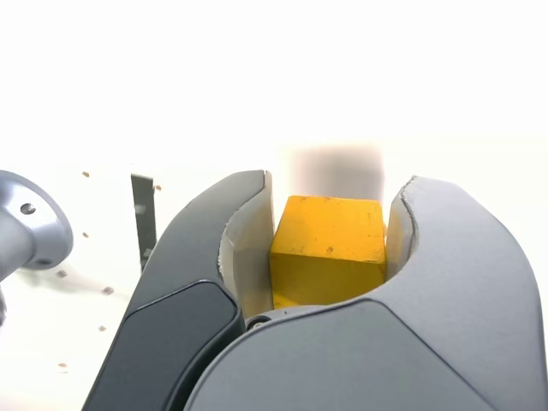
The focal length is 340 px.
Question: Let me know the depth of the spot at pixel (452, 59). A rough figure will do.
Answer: approx. 8 inches

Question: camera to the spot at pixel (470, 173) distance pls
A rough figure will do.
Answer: approx. 9 inches

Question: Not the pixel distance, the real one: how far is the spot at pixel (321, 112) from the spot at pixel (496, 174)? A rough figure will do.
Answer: approx. 5 inches

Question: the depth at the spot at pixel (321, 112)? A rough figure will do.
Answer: approx. 9 inches

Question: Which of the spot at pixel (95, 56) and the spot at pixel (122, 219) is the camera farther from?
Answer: the spot at pixel (122, 219)

